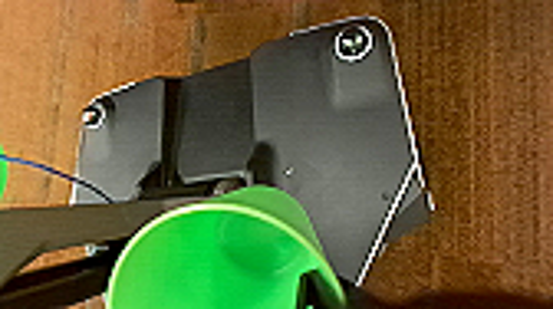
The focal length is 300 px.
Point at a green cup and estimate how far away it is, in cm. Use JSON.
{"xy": [222, 254], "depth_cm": 17.5}
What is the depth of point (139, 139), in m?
0.574
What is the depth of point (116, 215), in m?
0.252
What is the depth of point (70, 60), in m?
1.117
